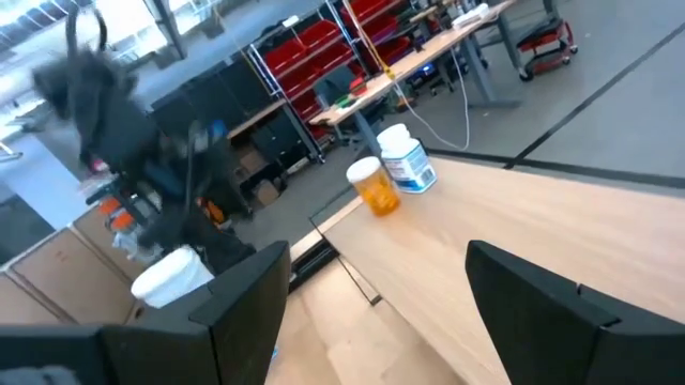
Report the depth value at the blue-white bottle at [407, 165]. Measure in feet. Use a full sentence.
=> The distance between the lens and the blue-white bottle at [407, 165] is 1.4ft.
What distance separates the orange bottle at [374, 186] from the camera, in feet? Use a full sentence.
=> The orange bottle at [374, 186] has a depth from the camera of 1.4ft.
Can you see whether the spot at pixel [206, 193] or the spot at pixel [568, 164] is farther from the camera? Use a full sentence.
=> Of the spot at pixel [206, 193] and the spot at pixel [568, 164], the more remote from the camera is the spot at pixel [568, 164].
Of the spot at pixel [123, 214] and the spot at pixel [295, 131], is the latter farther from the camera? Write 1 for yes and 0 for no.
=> 1
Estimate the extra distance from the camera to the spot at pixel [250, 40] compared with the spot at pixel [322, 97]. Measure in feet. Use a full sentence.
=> Depth-wise, the spot at pixel [250, 40] exceeds the spot at pixel [322, 97] by 4.1ft.
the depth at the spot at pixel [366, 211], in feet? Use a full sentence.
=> The spot at pixel [366, 211] appears at a camera distance of 1.6ft.
